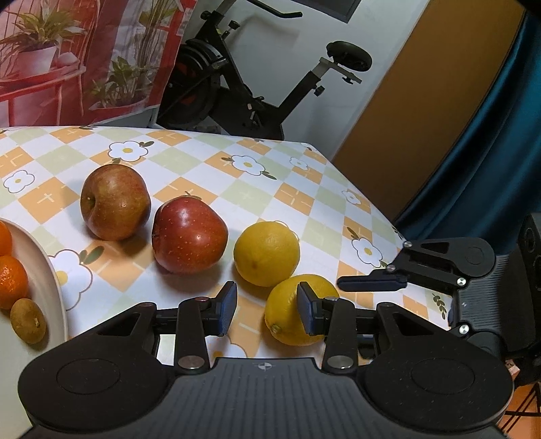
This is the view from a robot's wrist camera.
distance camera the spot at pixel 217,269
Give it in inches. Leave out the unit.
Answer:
8.6
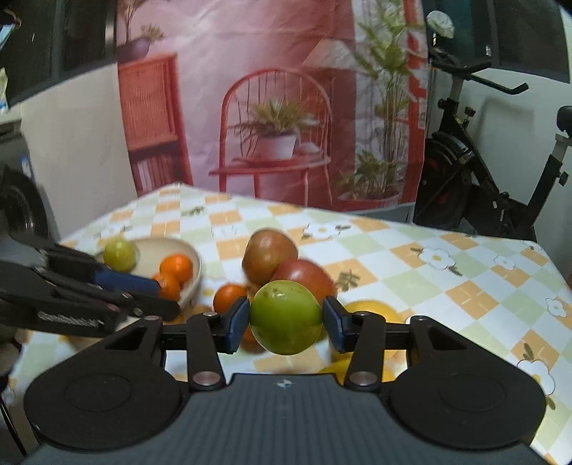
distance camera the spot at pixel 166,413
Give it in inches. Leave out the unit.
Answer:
1.6
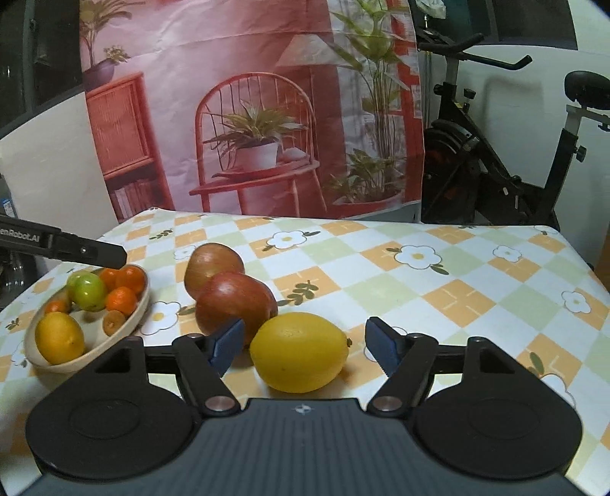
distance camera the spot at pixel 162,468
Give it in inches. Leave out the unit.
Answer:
1.3
